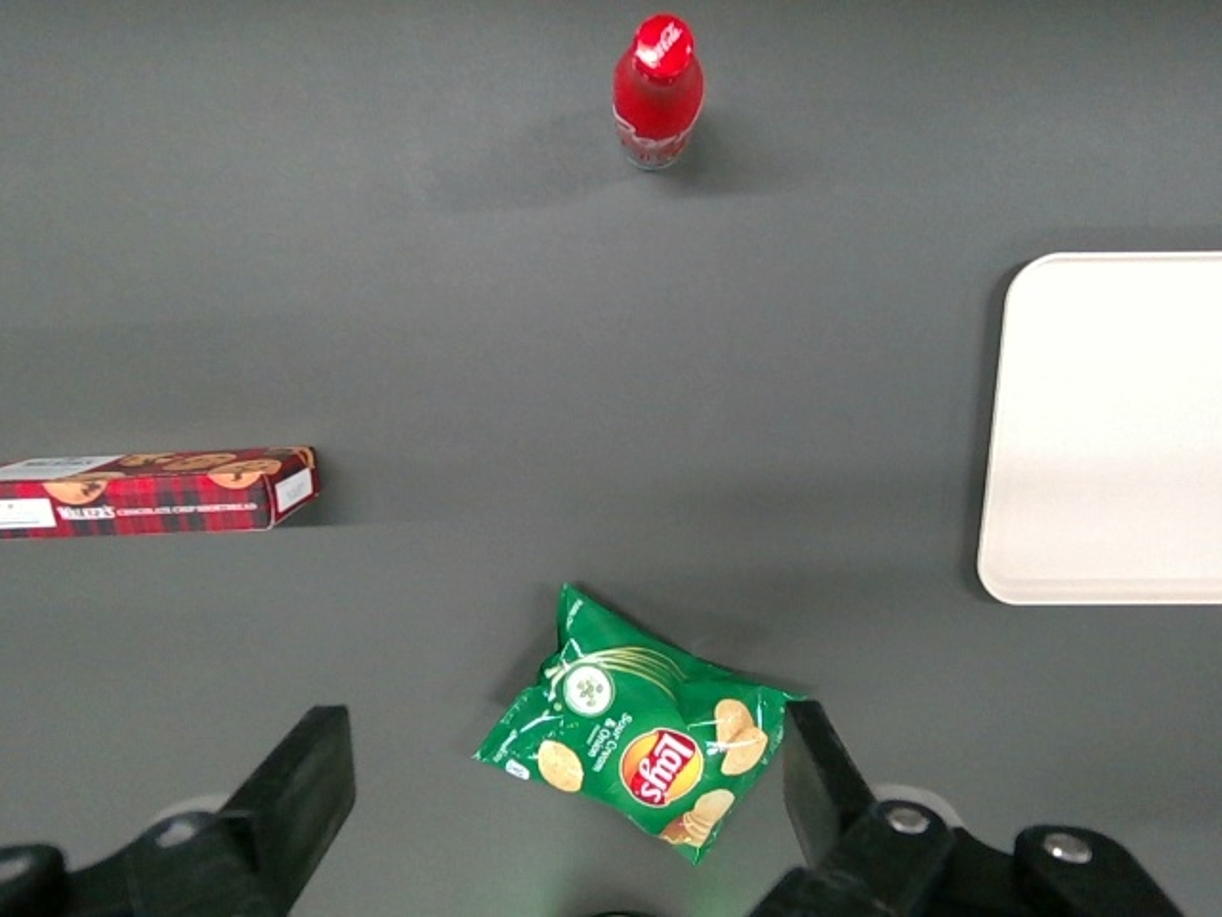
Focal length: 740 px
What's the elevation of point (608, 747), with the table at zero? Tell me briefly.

It's 5.3 cm up.

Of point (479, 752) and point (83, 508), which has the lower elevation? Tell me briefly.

It's point (479, 752).

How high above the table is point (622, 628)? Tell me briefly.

It's 1.8 cm up.

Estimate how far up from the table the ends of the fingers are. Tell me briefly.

The drop is 40.1 cm.

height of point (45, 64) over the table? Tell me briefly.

It's 0.0 cm up.

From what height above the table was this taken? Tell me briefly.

It's 54.7 cm up.

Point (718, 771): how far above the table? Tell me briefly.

Its height is 5.5 cm.

